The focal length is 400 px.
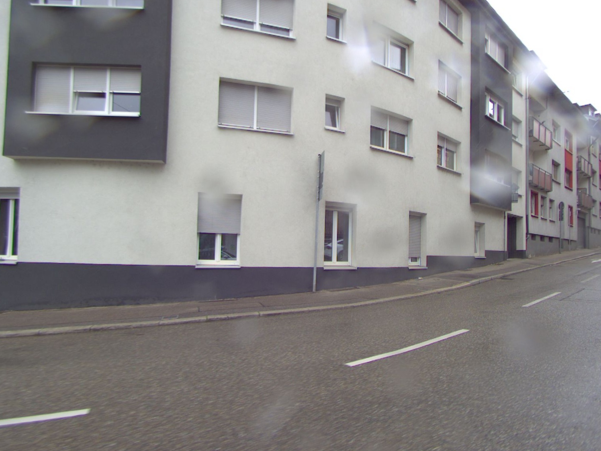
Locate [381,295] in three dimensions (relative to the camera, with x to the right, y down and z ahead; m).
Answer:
(2.29, 1.92, 11.25)

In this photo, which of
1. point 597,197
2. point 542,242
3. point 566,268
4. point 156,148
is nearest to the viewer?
point 156,148

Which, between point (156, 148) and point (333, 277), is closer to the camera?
point (156, 148)

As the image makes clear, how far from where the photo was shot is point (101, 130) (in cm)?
1055

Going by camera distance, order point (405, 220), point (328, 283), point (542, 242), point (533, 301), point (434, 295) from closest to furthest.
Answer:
point (533, 301) → point (434, 295) → point (328, 283) → point (405, 220) → point (542, 242)

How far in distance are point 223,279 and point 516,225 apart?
1941 centimetres

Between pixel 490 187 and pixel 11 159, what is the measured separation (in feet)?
62.6

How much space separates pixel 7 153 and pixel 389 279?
39.3ft

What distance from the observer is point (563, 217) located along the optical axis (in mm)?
30810

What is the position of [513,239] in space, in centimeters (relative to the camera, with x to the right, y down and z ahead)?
(1255, 83, 2355)

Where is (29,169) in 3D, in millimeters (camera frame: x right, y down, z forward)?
(-7469, -1494, 10769)

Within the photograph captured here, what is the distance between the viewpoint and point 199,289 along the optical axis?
10988 mm

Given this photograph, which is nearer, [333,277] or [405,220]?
[333,277]

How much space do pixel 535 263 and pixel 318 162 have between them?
14.1 metres

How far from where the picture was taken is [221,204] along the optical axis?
11.5 metres

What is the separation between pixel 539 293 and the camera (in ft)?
35.1

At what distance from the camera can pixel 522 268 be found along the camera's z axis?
59.2 feet

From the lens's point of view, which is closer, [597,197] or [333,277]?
[333,277]

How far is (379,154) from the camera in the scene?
13.6 meters

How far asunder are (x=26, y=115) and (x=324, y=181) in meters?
8.43

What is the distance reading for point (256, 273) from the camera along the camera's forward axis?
37.5ft

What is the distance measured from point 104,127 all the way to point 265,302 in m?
6.31

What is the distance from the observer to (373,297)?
10951 mm
